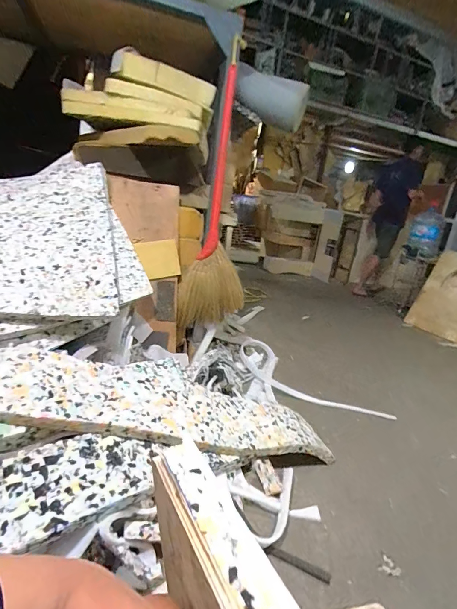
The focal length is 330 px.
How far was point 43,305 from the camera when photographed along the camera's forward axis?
3.094 ft

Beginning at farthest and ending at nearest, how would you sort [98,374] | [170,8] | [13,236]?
[170,8] > [13,236] > [98,374]

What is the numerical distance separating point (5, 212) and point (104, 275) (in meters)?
0.38

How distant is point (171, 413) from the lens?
92.2 centimetres

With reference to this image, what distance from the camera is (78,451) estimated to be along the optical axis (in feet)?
2.41

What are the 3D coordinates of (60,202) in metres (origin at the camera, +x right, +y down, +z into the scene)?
(-0.575, -0.349, 1.140)

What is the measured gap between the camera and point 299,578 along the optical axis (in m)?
0.77

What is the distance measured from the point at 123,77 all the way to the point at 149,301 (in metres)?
0.89

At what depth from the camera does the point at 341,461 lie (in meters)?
1.19

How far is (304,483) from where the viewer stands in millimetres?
1030

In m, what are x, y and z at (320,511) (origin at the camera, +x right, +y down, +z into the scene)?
(0.260, 0.586, 0.941)

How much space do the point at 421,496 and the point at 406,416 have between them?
0.47 m

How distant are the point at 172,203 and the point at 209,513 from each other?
1227mm

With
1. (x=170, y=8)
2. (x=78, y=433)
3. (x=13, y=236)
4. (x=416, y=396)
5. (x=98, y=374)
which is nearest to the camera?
(x=78, y=433)

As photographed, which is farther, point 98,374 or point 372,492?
point 372,492

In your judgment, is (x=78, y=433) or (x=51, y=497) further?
(x=78, y=433)

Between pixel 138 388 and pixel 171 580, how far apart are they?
1.807 ft

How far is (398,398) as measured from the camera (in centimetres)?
161.9

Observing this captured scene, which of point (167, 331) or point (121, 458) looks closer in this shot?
point (121, 458)

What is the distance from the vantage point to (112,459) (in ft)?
2.49

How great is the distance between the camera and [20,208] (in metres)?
1.08

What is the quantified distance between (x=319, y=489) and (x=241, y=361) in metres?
0.78

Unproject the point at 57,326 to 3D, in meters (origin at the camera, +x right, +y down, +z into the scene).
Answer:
(-0.523, 0.068, 1.017)
